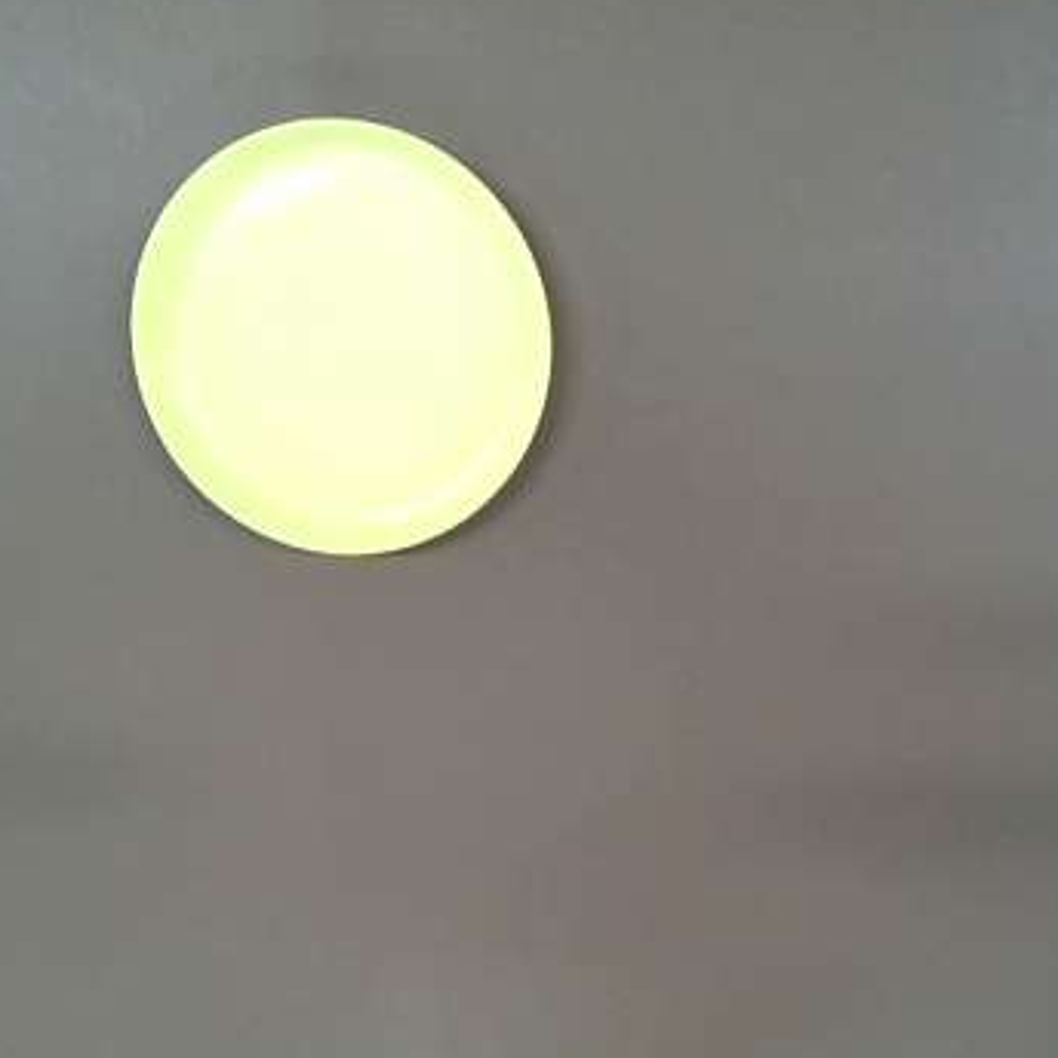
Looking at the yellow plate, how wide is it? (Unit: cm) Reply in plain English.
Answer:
roughly 18.5 centimeters
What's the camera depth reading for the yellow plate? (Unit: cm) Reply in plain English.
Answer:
About 53.3 centimeters from the camera.
